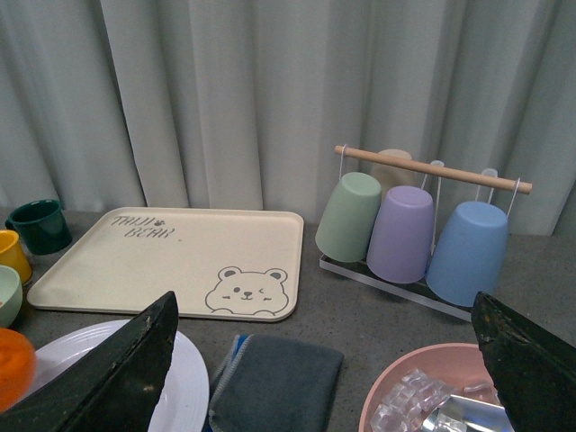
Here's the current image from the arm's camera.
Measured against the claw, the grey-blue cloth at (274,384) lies left.
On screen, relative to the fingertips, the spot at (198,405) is lower.
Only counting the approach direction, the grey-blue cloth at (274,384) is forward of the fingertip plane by 6.3 inches.
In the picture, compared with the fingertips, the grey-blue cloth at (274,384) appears lower.
